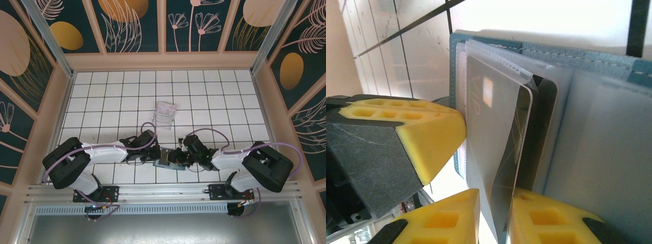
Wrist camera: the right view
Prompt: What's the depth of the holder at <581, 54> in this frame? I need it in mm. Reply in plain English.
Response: It's roughly 64 mm from the lens.

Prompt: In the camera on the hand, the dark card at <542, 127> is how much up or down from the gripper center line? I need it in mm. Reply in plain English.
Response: 38 mm up in the wrist view.

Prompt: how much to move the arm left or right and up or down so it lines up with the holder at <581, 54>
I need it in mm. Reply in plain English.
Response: Translate 27 mm right and 64 mm up.

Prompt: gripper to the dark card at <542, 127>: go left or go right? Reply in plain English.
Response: Right, that's it.

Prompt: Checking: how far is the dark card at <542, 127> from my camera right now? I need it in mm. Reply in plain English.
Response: The camera is 75 mm from the dark card at <542, 127>.

